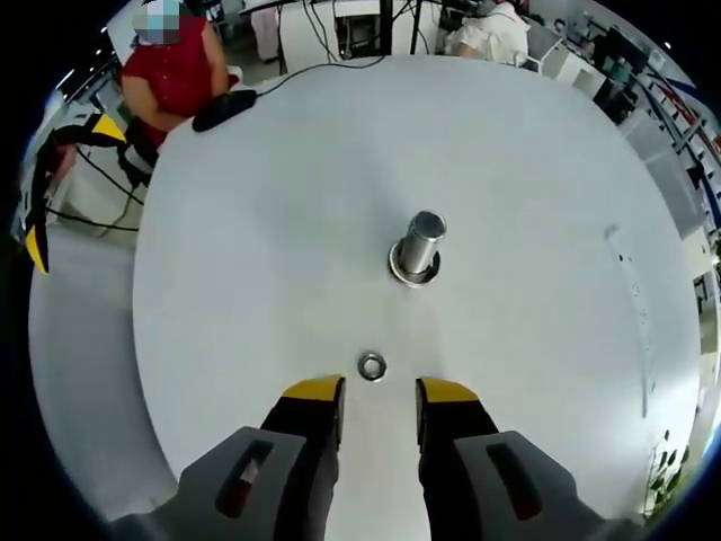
I want to know how far the surface at (x=417, y=233) is from the camera. (Unit: millimeters) Just the number.
115
Seen from the camera, which is farther off, the surface at (x=320, y=321) or the surface at (x=432, y=231)?
surface at (x=320, y=321)
For this image, determine the depth of the surface at (x=463, y=161). (Unit: millimeters) Just the number.
213
Report the depth value at the surface at (x=415, y=147). (Unit: millimeters) Just the number.
219
Which is closer to the camera if you compare the surface at (x=417, y=83) and the surface at (x=361, y=303)?
surface at (x=361, y=303)
